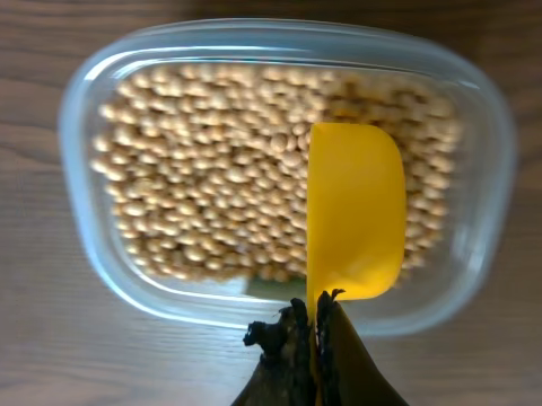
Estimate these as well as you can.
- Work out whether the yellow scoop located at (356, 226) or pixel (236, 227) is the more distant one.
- pixel (236, 227)
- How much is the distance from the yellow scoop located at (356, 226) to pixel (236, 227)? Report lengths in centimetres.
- 7.2 cm
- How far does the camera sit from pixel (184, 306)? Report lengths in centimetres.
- 16.3 cm
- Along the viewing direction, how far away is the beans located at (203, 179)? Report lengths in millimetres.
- 160 mm
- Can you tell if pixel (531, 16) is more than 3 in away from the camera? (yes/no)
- yes
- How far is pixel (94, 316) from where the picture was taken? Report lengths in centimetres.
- 26.9 cm
